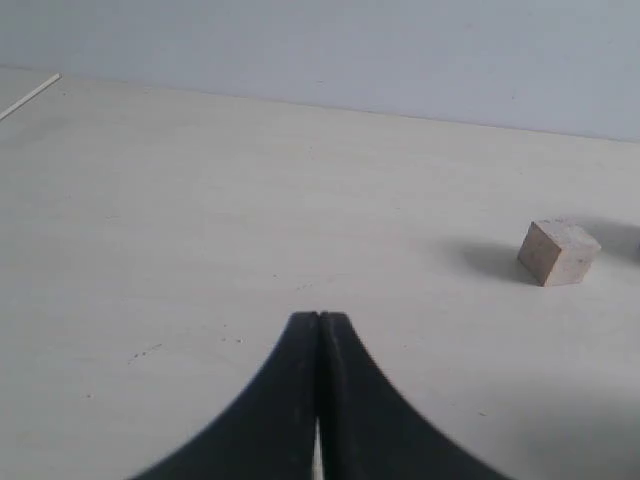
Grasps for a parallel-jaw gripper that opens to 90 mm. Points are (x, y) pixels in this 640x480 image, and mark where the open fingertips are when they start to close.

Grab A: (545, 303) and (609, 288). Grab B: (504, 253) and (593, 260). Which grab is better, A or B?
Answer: B

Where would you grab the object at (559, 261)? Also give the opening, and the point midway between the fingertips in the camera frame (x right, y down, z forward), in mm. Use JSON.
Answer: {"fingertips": [[502, 249], [602, 268]], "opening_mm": 81, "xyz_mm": [198, 35, 421]}

